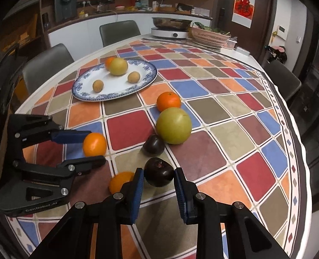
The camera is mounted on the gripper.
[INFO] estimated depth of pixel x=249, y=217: 4.6cm
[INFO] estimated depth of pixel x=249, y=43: 143.2cm
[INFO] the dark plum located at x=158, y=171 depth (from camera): 11.3cm
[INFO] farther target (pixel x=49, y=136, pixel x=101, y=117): Pixel x=101, y=117
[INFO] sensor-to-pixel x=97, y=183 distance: 13.9cm
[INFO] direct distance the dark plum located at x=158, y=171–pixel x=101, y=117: 15.2cm
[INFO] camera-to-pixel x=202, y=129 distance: 20.1cm
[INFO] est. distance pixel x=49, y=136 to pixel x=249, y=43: 257.1cm
